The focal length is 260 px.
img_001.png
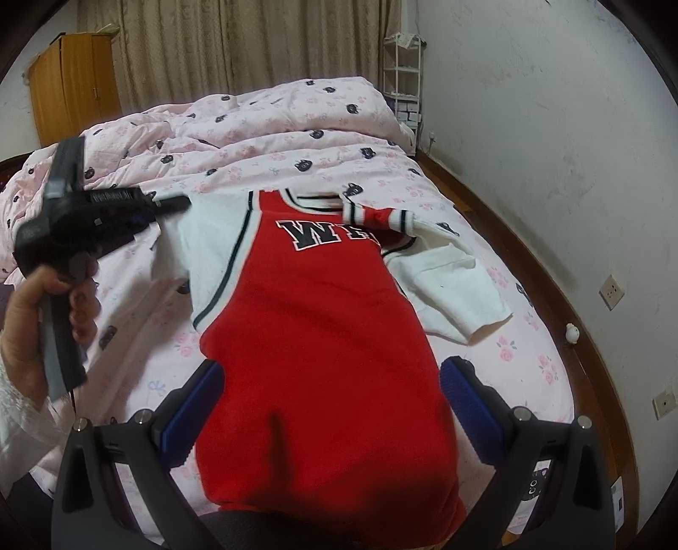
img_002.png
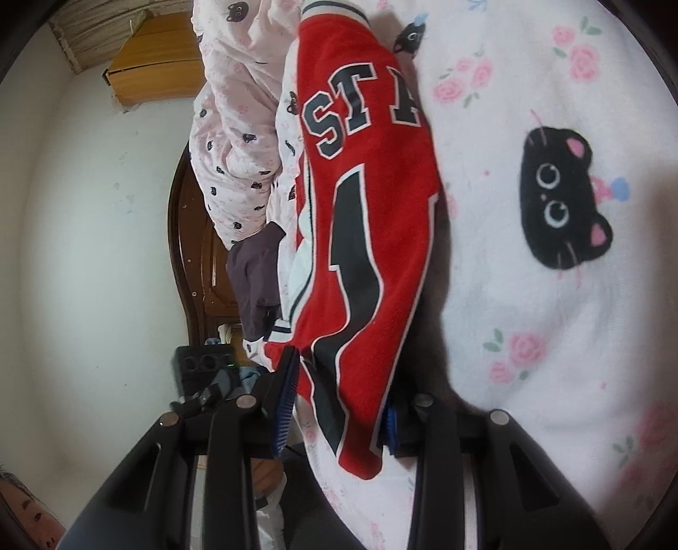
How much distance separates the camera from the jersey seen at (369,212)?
3 in

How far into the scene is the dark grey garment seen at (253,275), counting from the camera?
18 in

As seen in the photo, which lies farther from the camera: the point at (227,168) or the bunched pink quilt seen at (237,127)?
The point at (227,168)

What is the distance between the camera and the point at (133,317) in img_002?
51 in

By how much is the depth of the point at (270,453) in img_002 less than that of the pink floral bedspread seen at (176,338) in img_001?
6 in

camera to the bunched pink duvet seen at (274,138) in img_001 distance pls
18 in

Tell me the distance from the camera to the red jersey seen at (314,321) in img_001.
7 in

